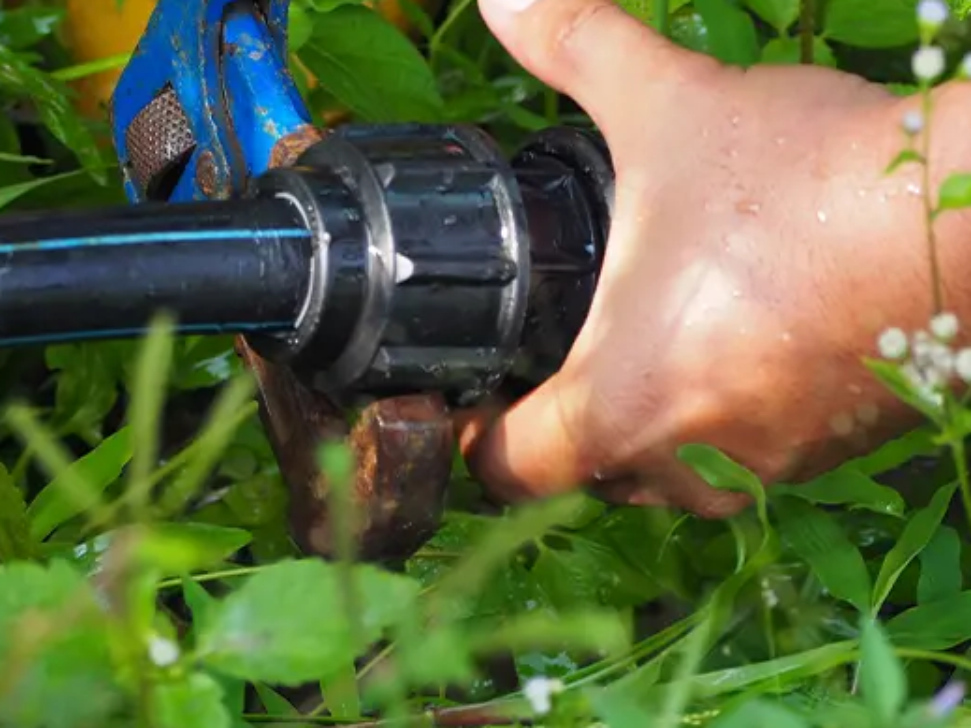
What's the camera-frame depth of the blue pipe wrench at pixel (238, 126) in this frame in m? 0.749 m
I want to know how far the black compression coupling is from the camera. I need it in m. 0.680 m
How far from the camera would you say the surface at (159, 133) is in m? 0.774 m
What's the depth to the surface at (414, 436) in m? 0.694 m
